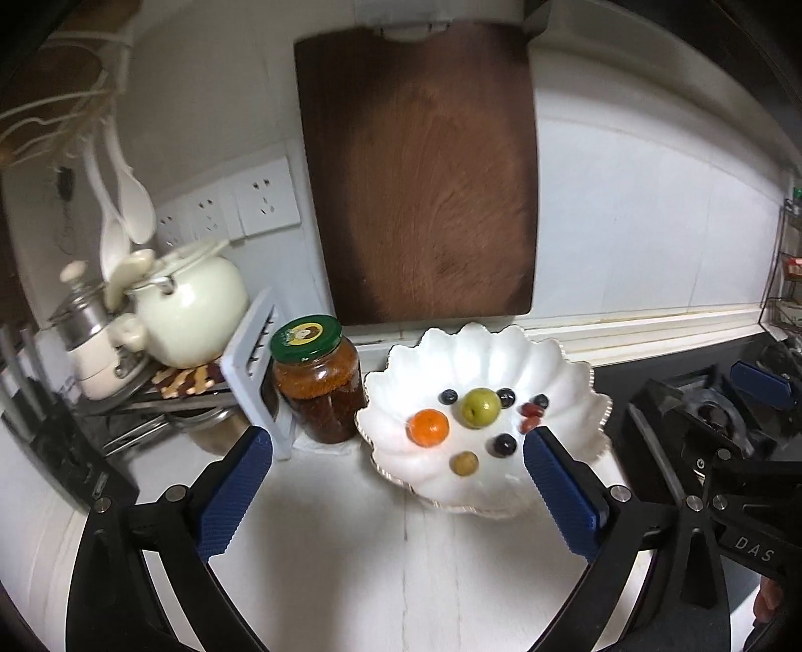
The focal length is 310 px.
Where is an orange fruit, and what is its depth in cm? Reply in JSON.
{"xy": [427, 429], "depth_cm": 33.4}
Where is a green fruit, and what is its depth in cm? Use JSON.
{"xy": [480, 408], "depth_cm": 33.8}
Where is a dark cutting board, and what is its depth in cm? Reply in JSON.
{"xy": [419, 137], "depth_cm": 28.4}
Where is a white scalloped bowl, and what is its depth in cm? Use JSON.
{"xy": [471, 358], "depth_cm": 43.7}
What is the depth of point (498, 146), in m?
0.28
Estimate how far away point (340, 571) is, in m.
0.24
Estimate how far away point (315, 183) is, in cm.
31.5
